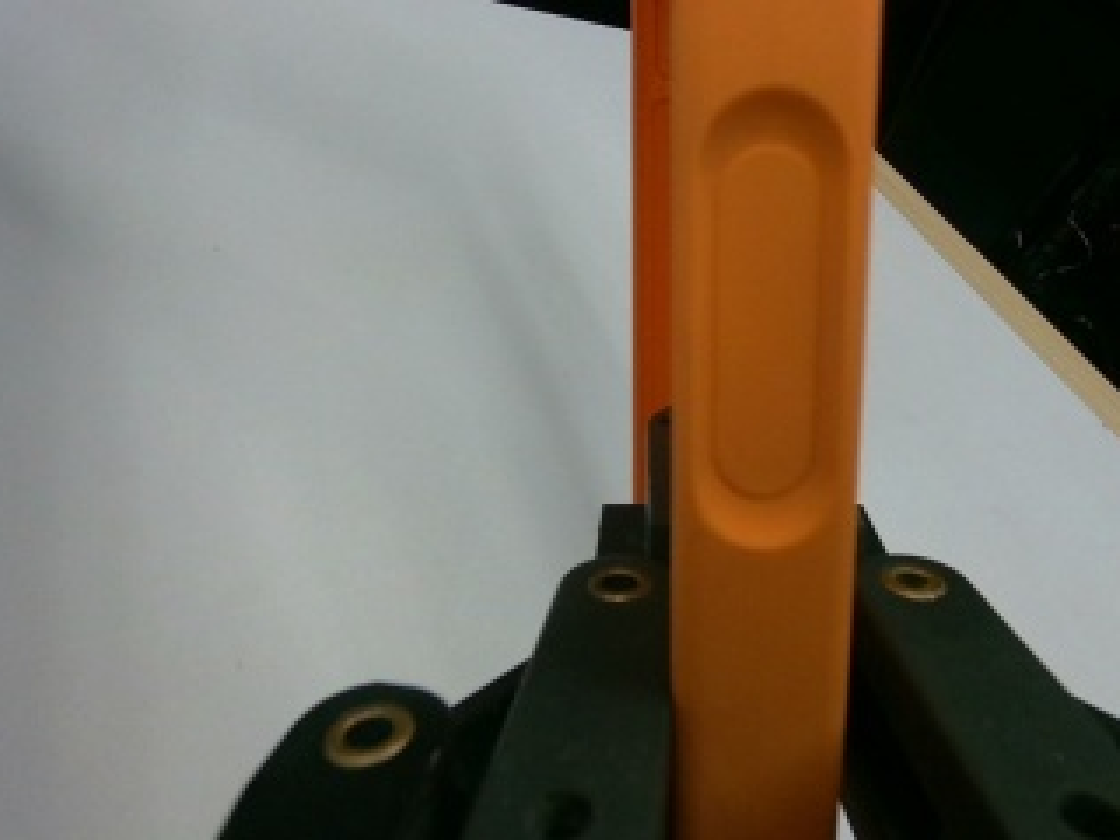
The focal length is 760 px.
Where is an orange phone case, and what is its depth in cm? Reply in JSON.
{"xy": [771, 71], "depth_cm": 4.6}
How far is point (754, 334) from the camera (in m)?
0.051
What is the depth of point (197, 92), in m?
0.318
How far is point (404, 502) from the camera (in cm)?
22.1
